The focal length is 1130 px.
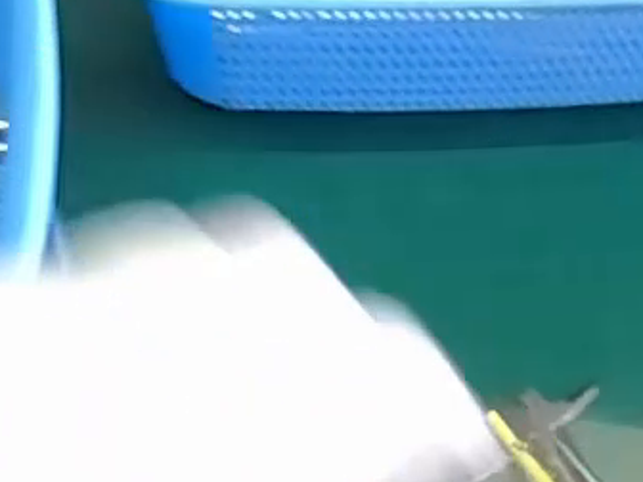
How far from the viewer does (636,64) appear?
42.0 centimetres

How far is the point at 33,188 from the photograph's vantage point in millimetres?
299

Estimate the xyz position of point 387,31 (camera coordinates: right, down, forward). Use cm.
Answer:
(2.4, -7.6, 40.6)

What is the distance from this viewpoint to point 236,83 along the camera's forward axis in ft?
1.286

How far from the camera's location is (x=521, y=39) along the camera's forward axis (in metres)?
0.415

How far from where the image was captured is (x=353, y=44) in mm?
405

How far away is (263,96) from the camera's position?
400 millimetres

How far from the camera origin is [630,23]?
0.408m

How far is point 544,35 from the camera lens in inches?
16.28

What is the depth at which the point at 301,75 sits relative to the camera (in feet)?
1.323
